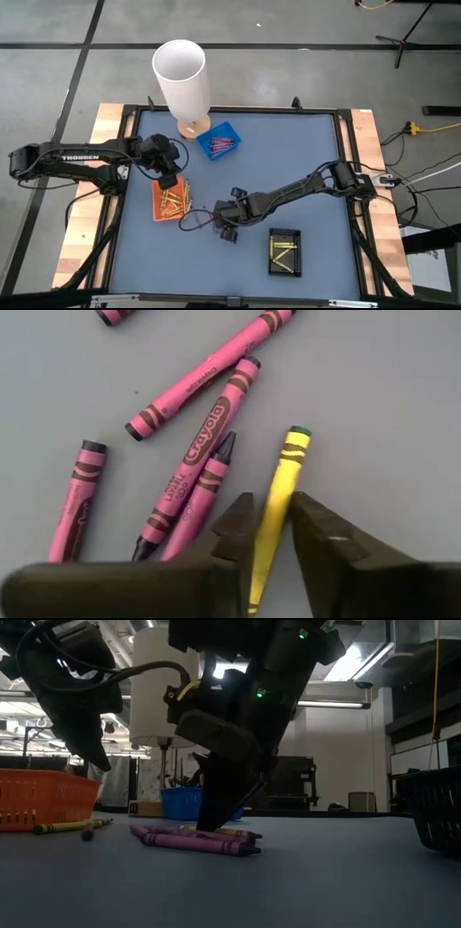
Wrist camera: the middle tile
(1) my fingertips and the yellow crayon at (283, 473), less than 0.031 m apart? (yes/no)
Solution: yes
